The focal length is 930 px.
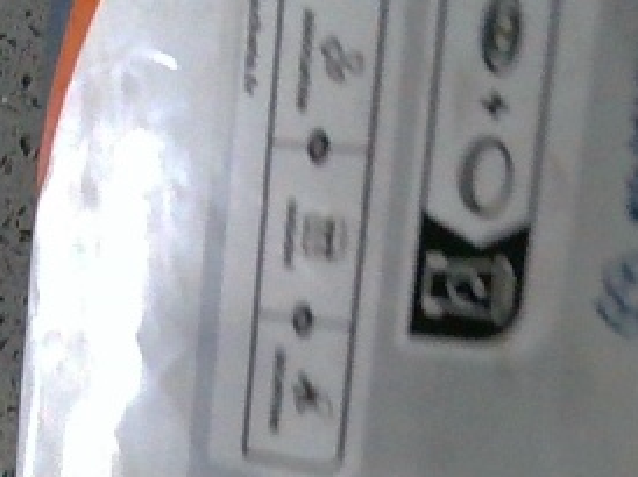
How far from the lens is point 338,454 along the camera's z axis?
2.39 inches

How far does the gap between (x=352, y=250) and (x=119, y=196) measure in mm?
19

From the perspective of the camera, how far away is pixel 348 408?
0.06 metres

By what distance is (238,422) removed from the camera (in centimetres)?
6.3

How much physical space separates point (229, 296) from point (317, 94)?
0.01m

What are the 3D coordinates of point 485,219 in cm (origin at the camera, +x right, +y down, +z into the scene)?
(1.0, -0.1, 5.8)

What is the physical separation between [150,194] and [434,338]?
0.91 inches

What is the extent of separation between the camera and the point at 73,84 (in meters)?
0.07

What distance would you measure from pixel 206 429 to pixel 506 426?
0.02 m

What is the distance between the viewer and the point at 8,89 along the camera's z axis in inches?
5.41

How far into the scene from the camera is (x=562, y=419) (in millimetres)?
58

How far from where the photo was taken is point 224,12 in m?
0.06

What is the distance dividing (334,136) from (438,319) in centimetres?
1.4

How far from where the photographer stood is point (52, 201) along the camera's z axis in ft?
0.24

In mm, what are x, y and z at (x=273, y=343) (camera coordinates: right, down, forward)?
(-3, 7, 62)

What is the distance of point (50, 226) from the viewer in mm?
74

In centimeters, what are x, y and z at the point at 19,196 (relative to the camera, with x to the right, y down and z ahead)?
(-4.4, -0.6, 13.8)
